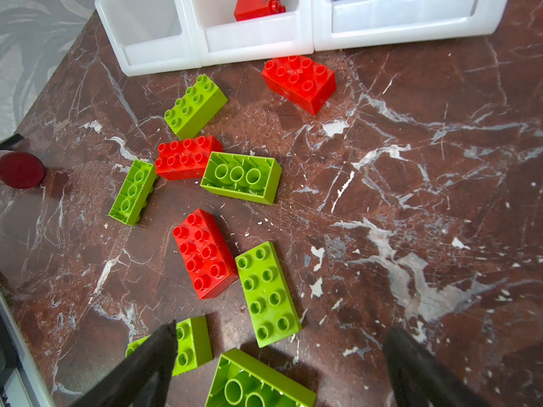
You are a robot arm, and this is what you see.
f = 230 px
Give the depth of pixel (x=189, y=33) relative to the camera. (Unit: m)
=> 0.228 m
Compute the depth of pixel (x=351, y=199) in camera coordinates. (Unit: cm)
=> 17.5 cm
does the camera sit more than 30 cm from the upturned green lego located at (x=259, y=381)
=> no
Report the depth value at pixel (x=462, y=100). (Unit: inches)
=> 6.5 in
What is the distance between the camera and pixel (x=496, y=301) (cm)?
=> 12.8 cm
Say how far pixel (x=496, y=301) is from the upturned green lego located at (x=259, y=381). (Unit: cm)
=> 15.0 cm
